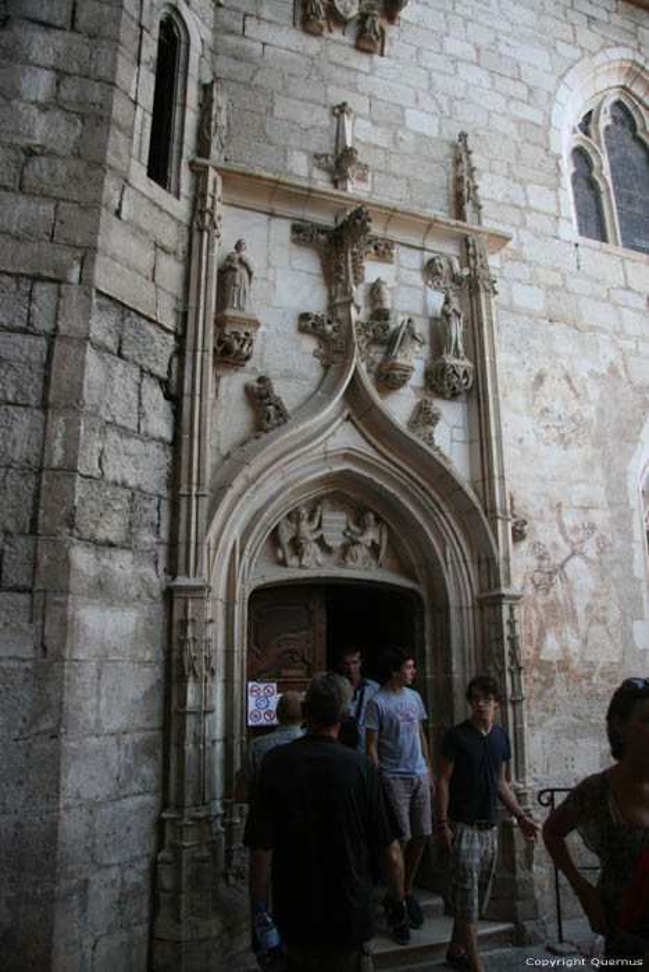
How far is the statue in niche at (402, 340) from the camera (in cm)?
543.0
